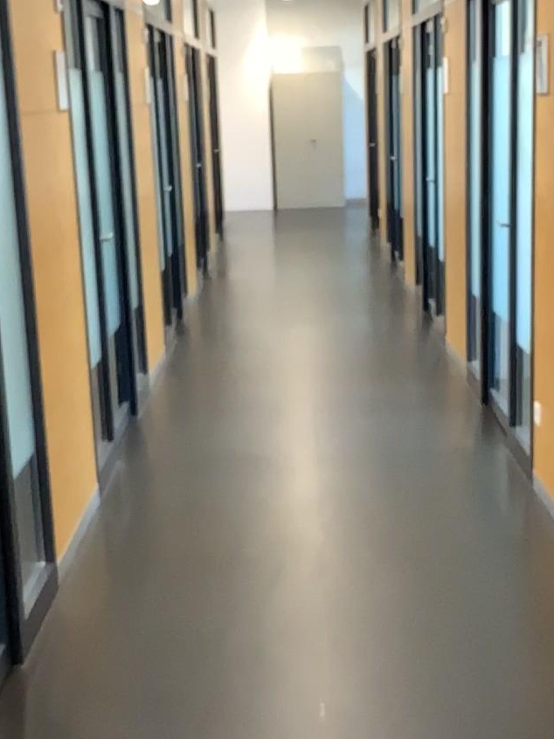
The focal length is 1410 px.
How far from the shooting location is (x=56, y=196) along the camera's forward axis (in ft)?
15.5

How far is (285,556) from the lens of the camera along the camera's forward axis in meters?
4.90

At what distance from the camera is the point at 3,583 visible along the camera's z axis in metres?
4.32

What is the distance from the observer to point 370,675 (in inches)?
154
